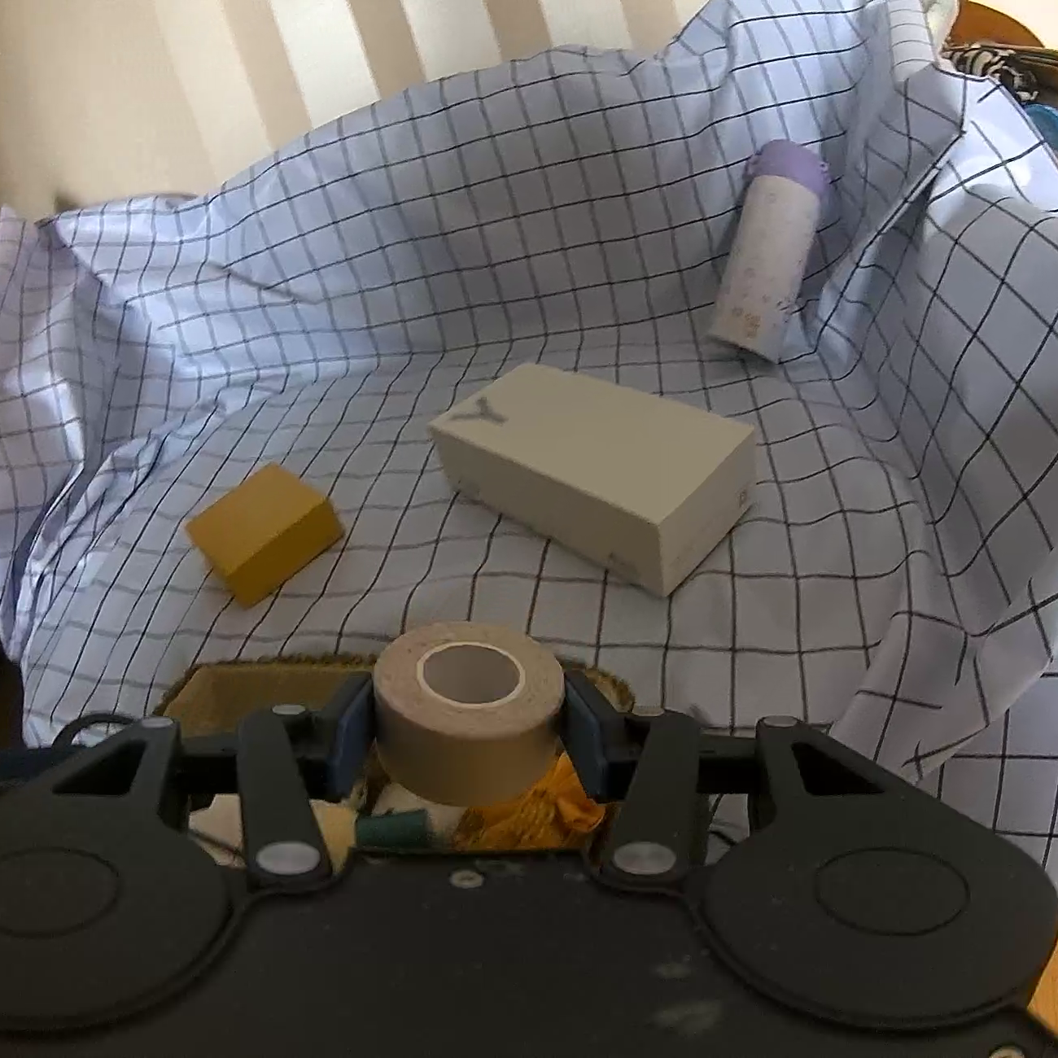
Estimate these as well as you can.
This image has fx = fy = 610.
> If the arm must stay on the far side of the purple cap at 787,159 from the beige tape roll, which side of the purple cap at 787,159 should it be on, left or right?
right
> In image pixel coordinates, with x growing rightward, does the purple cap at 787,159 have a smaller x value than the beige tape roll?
no
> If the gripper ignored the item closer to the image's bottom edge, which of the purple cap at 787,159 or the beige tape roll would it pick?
the purple cap
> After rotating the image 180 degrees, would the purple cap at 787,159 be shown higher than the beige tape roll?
no
